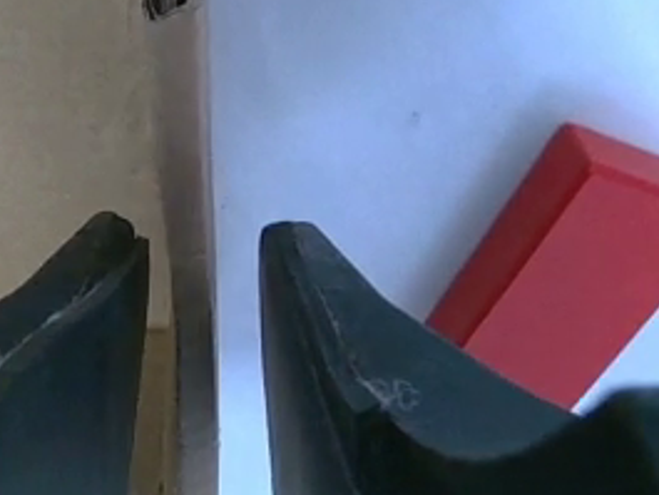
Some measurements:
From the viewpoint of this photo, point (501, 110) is 17.2cm away.
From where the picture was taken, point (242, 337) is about 20.3cm away.
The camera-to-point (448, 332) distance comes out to 19.4cm.
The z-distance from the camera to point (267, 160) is 17.5cm.
